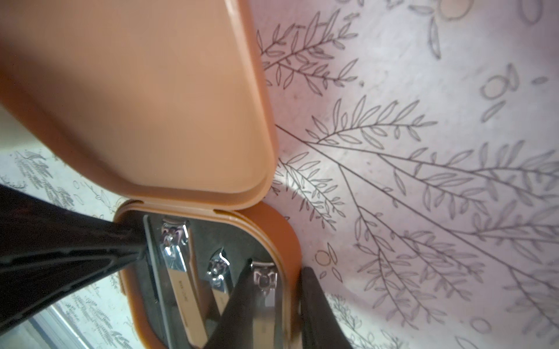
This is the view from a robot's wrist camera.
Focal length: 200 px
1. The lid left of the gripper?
yes
